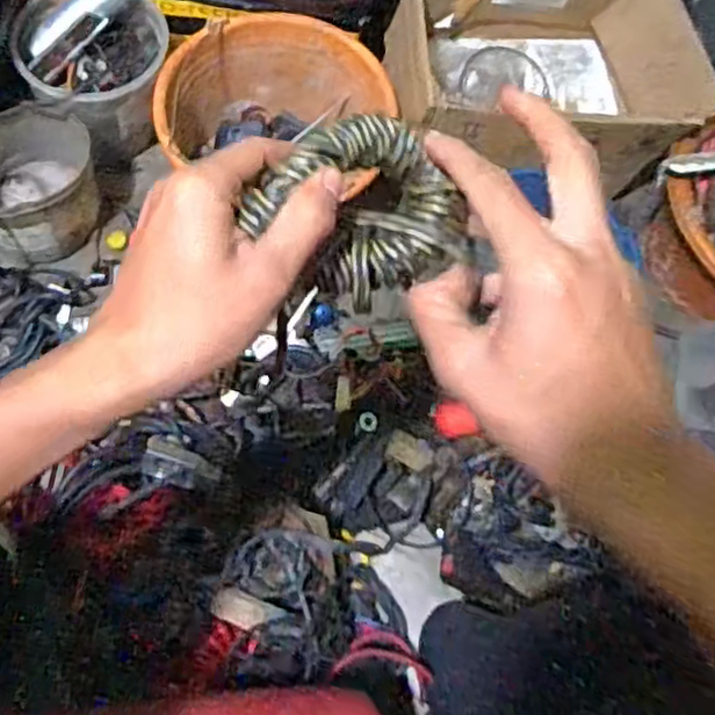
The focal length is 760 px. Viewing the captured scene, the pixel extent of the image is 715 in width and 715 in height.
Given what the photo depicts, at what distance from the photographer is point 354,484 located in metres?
0.801

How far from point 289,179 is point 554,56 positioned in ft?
2.451

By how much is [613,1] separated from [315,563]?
703mm

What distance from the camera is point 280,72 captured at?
870 mm

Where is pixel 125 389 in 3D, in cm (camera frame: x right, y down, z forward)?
(-9.1, 1.2, 29.6)

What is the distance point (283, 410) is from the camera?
78.2 centimetres

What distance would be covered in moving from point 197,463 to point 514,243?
19.91 inches

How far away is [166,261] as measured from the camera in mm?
294

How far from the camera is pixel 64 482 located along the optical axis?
69.1 centimetres

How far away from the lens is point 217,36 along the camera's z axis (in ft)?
2.548

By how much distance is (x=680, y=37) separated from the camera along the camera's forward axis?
0.854 metres

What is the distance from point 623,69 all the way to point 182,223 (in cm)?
78.0

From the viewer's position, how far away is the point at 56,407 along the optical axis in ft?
0.952

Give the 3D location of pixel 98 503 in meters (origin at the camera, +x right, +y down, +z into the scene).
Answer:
(-0.237, 0.126, 0.702)

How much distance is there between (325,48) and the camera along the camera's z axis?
2.716 ft

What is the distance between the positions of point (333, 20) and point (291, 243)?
0.603 meters

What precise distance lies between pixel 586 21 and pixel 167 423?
2.233 ft

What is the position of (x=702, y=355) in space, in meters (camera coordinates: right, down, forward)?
(0.367, -0.020, 0.963)
